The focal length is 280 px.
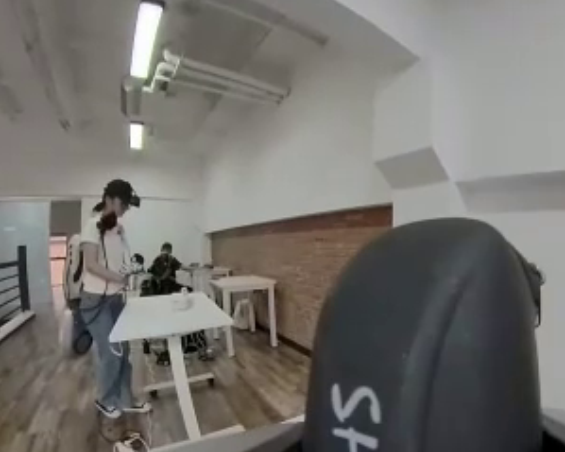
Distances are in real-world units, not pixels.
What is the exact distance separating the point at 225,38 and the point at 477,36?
183.6cm

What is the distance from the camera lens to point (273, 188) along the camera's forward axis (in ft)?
8.570

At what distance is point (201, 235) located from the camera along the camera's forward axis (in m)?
4.215

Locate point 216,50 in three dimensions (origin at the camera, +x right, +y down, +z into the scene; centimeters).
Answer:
(-60.9, -141.6, 235.3)

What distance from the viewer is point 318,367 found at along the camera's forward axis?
0.078m

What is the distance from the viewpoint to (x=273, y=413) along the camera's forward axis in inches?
60.72

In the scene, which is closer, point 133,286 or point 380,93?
point 380,93

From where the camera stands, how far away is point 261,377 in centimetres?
201.2

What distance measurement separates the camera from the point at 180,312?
5.021 ft

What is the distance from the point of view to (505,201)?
102.3 centimetres

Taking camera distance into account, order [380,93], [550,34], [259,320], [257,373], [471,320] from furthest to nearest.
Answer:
[259,320], [257,373], [380,93], [550,34], [471,320]

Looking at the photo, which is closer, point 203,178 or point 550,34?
point 550,34

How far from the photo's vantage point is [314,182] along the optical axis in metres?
2.097

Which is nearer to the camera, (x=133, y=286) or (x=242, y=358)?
(x=242, y=358)

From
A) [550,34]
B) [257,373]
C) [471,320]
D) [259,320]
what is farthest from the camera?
[259,320]

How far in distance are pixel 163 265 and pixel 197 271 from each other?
40.6 cm

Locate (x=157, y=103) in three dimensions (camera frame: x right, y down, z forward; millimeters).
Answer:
(-1344, -1275, 3107)

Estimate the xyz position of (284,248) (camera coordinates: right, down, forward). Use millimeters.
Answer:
(12, 199, 2626)

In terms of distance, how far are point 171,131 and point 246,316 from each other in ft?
7.936

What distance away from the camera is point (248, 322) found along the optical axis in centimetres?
305.9

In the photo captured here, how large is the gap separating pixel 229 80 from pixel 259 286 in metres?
1.754

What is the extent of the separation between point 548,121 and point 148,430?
2.503m

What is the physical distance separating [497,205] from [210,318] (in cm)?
147.2
